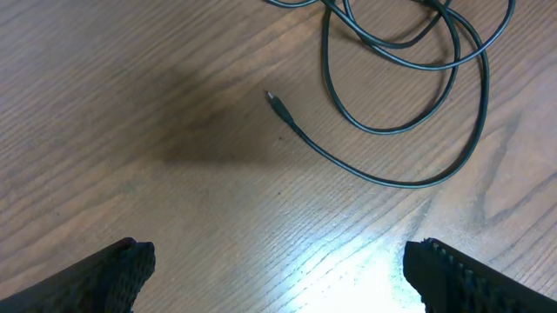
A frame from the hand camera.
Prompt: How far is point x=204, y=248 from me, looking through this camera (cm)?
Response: ~24.1 centimetres

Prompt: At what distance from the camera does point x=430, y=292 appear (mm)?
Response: ~88 millimetres

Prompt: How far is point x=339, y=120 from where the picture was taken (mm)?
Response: ~255 millimetres

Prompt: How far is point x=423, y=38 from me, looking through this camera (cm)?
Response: ~26.4 centimetres

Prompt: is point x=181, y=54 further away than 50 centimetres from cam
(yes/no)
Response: No

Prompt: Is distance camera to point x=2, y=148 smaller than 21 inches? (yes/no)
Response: Yes

